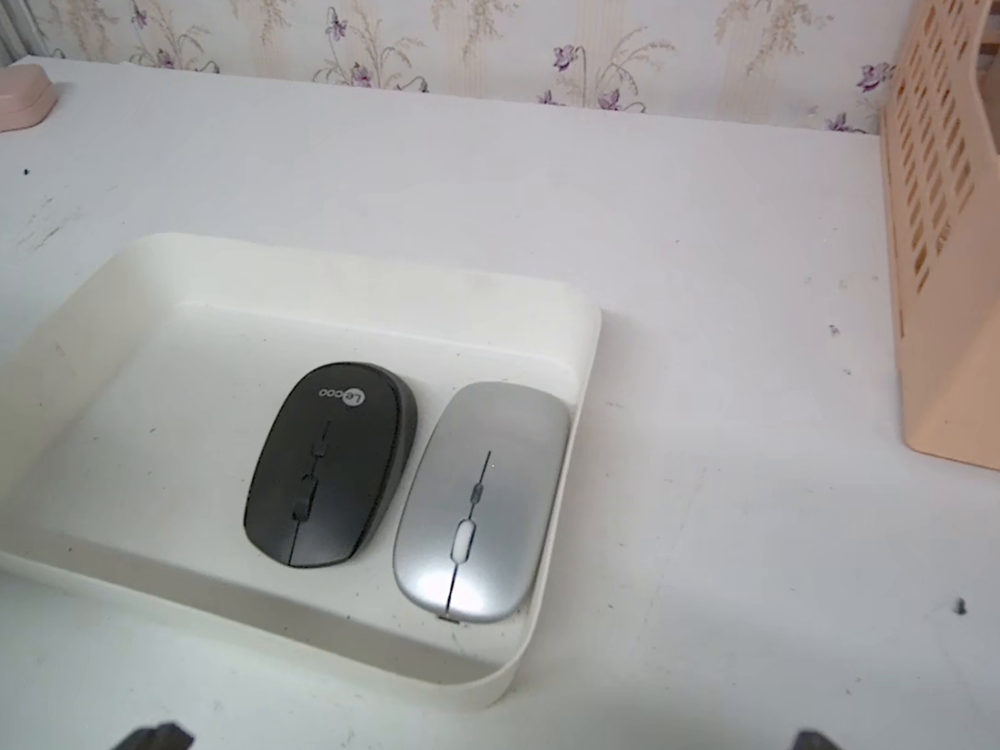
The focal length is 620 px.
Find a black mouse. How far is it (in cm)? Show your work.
Position in the image: (329, 465)
Opposite edges: (284, 564), (375, 366)
Size in pixels = √((375 - 284)² + (564 - 366)²) = 218 px
True size ≈ 8.8 cm
Distance = focal length × true size / size in pixels = 620 × 8.8 / 218 = 25.0 cm
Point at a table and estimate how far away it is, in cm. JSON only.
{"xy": [722, 626], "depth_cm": 22.8}
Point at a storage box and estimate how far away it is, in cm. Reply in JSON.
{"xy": [591, 340], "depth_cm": 29.3}
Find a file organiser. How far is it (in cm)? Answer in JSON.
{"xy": [963, 340], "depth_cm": 23.2}
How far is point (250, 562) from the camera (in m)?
0.259
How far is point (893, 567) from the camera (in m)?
0.237
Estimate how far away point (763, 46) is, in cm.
46.2
